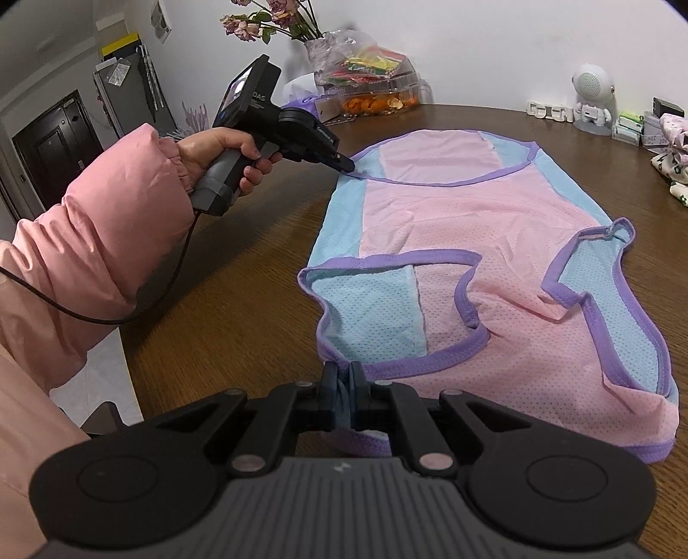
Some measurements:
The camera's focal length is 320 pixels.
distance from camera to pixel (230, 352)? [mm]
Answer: Around 242 millimeters.
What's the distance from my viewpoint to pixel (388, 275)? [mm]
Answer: It's roughly 252 millimeters from the lens.
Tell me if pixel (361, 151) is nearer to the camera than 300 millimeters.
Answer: no
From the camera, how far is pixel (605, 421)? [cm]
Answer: That's 11.9 centimeters.
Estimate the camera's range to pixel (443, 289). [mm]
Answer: Looks like 224 millimeters.
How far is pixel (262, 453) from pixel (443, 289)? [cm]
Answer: About 19.0 centimeters apart.
